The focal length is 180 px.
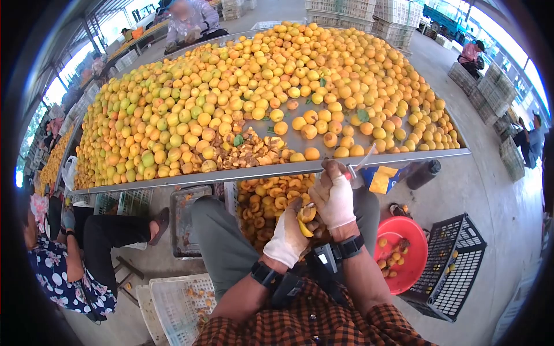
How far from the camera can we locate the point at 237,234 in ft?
1.468

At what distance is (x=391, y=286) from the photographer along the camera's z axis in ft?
2.038

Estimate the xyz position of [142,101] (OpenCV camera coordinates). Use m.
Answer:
(-0.582, -0.287, 0.490)

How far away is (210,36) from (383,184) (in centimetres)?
163.8

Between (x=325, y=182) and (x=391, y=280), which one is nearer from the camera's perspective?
(x=325, y=182)

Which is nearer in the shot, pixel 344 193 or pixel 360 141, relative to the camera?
pixel 344 193

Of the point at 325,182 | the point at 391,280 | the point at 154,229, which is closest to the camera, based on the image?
the point at 325,182

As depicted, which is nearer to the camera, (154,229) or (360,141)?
(360,141)

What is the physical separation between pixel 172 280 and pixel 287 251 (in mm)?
539

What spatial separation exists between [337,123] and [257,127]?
265 millimetres

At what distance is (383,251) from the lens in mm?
747

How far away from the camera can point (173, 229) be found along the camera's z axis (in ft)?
2.609

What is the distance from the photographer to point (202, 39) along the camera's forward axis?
1.033m

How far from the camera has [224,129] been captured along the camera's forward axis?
1.710 feet

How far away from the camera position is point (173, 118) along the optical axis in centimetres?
47.9

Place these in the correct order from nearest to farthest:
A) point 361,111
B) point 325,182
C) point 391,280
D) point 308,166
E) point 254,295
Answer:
1. point 254,295
2. point 325,182
3. point 308,166
4. point 361,111
5. point 391,280

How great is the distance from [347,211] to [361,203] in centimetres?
15.5

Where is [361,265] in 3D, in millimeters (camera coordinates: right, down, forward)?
(136, 170, 273)

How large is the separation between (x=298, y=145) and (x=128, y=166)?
2.035 ft

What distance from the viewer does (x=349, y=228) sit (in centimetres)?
30.3

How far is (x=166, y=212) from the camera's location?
31.68 inches

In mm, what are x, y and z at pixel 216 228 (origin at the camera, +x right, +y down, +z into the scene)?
(-174, 136, 394)

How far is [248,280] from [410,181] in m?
1.014
